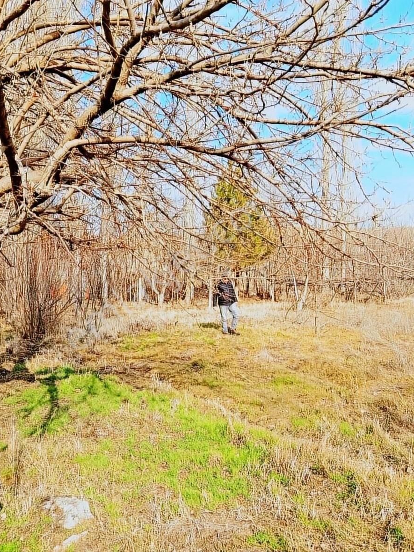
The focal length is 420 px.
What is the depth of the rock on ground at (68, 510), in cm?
316.4
